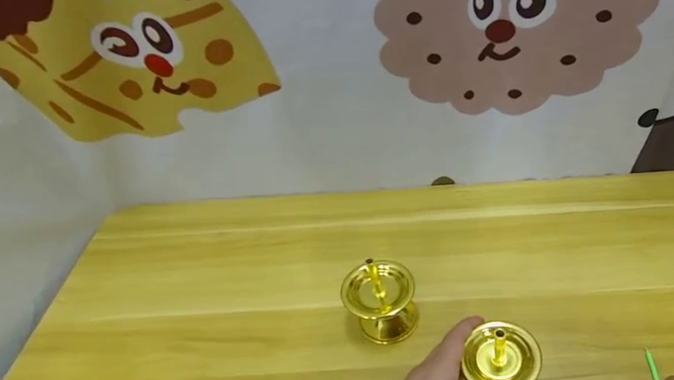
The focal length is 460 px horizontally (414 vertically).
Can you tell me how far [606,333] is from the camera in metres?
0.428

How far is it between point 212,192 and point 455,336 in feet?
1.415

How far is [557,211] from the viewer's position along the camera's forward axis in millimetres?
555

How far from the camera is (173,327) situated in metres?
0.561

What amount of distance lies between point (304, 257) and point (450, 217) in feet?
0.626

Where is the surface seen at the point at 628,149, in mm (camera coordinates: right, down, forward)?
(385, -62, 553)

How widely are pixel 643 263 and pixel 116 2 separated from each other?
1.987 ft

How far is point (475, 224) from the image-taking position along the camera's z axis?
1.882 ft

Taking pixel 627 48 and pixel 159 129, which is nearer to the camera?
pixel 627 48

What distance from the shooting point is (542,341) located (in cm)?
43.9

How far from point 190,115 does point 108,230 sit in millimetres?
230

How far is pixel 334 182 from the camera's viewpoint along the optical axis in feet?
2.169

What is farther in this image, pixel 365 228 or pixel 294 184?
pixel 294 184

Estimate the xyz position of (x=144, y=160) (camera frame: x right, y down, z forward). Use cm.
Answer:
(-22.9, -3.8, 64.6)

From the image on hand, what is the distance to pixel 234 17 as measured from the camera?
1.540 feet

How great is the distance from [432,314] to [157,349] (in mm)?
294

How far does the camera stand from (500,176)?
620mm

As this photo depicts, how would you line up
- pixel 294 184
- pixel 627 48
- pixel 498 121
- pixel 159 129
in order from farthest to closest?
pixel 294 184
pixel 159 129
pixel 498 121
pixel 627 48

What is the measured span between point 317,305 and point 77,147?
33.8cm

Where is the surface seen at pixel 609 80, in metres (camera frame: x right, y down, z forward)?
(0.296, -0.136, 0.465)

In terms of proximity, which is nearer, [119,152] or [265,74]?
[265,74]

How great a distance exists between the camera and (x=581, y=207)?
55.1 centimetres

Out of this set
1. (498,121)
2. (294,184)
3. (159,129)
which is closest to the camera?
(498,121)
